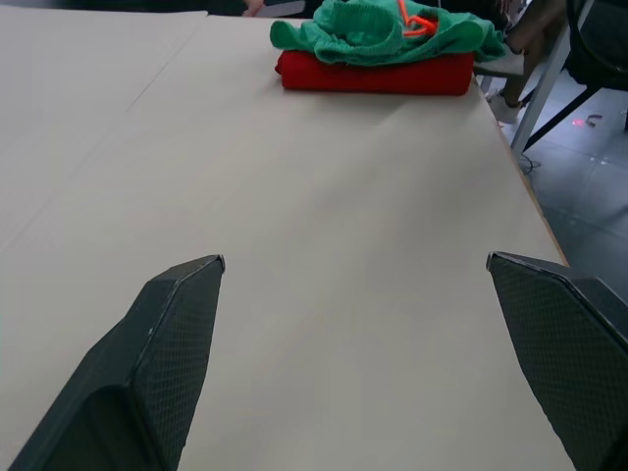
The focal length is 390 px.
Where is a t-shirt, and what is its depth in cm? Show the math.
Position in the image: (372, 76)
Endpoints: (277, 72), (471, 74)
Size in pixels = √((471 - 277)² + (74 - 72)²) = 194 px
Actual size ≈ 21.8 cm
Distance from the camera = focal length × actual size / size in pixels = 390 × 21.8 / 194 = 43.8 cm
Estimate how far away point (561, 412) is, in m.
0.072
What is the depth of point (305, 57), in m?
0.434
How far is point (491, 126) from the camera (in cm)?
40.0
